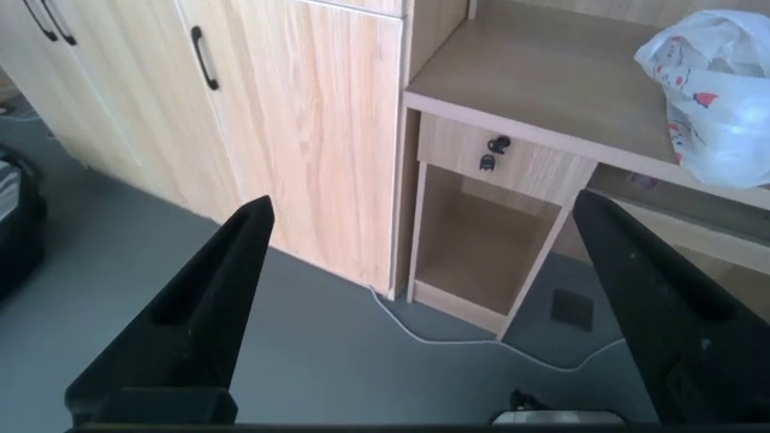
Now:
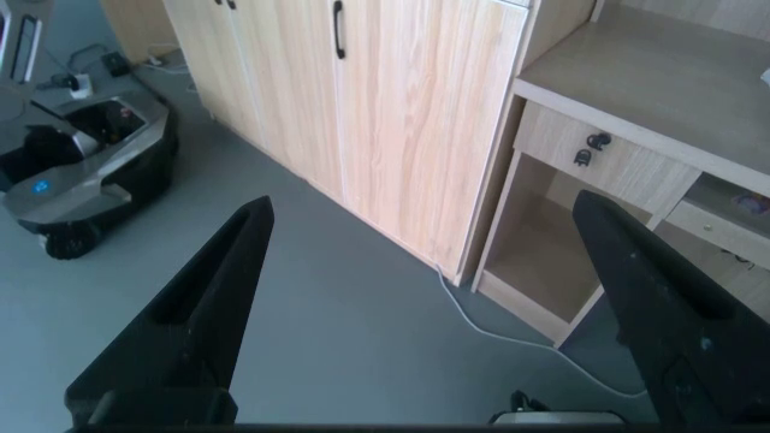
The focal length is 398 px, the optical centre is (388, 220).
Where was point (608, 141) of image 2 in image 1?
[508, 143]
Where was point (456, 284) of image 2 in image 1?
[391, 298]
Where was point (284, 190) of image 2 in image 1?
[189, 234]
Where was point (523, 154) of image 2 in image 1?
[429, 165]
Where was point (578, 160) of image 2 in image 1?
[483, 166]
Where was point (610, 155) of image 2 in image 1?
[513, 157]
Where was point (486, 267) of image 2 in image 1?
[417, 277]
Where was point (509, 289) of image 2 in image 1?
[444, 294]
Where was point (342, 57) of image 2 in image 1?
[215, 87]
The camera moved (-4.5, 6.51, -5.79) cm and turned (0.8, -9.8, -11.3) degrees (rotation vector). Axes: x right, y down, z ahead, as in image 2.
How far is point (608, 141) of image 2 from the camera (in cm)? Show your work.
In image 1: (508, 143)
Lens distortion: small
Without the rotation = (508, 143) rotated by (-0.8, 9.8, 11.3) degrees = (600, 177)
Shift in y = 177 − 141 = 36 px
Pixels from centre = 177 − 220 = -43 px
Depth = (focal length × move down − pixels from centre × move ahead) / shift = (398 × 6.51 − (-43) × (-5.79)) / 36 = (2590.98 − 248.97) / 36 = 2342.01 / 36 = 65.1 cm
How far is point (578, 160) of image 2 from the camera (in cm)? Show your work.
In image 1: (483, 166)
Lens distortion: small
Without the rotation = (483, 166) rotated by (-0.8, 9.8, 11.3) degrees = (567, 196)
Shift in y = 196 − 160 = 36 px
Pixels from centre = 196 − 220 = -24 px
Depth = (focal length × move down − pixels from centre × move ahead) / shift = (398 × 6.51 − (-24) × (-5.79)) / 36 = (2590.98 − 138.96) / 36 = 2452.02 / 36 = 68.1 cm
